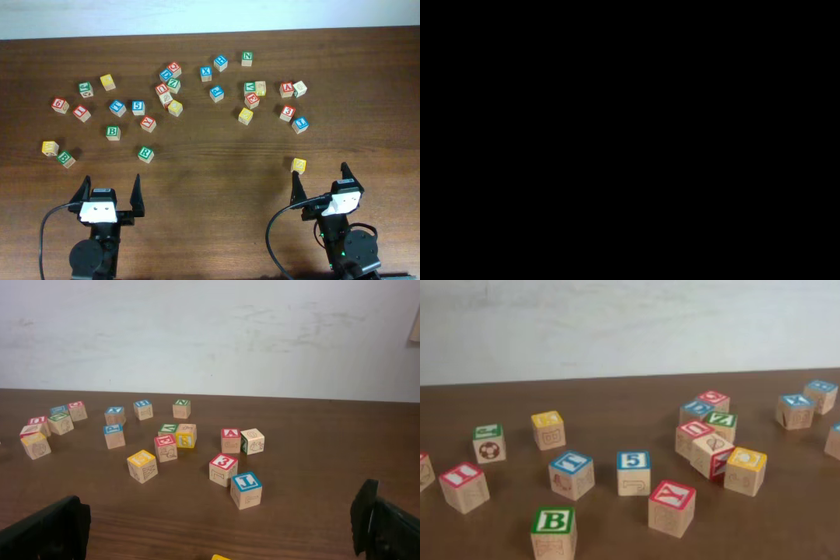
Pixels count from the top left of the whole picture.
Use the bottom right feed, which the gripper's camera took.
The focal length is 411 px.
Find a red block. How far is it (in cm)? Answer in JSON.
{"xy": [672, 508], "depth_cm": 32.2}
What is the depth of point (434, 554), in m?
0.33
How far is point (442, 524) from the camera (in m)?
0.36
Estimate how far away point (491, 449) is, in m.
0.43
